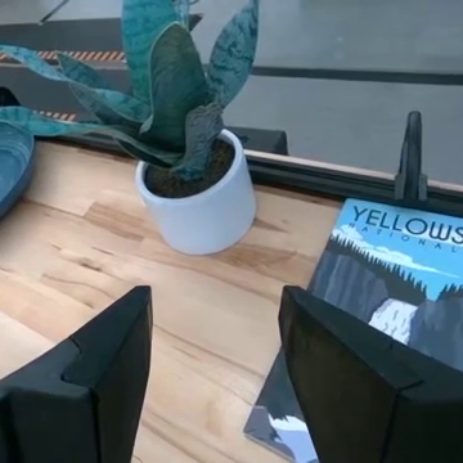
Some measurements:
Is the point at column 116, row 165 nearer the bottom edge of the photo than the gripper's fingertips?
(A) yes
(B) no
B
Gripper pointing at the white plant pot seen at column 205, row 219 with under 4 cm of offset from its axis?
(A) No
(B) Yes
A
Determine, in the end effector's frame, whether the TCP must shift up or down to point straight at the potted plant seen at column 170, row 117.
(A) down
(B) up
B
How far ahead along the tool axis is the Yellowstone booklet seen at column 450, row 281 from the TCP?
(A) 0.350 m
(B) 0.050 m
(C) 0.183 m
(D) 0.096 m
C
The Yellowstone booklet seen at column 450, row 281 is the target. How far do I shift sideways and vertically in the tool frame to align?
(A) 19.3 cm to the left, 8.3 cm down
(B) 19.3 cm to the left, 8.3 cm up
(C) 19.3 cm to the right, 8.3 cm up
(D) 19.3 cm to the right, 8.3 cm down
D
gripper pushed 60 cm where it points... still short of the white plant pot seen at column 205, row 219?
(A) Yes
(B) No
B
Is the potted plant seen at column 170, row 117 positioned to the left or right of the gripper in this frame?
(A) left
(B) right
A
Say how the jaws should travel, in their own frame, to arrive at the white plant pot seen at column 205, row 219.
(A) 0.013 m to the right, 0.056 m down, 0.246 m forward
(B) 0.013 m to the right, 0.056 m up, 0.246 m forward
A
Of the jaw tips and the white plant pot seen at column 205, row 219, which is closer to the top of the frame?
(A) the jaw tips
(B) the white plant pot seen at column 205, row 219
B
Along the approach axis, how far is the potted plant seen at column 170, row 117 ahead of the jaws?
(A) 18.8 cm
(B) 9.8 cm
A
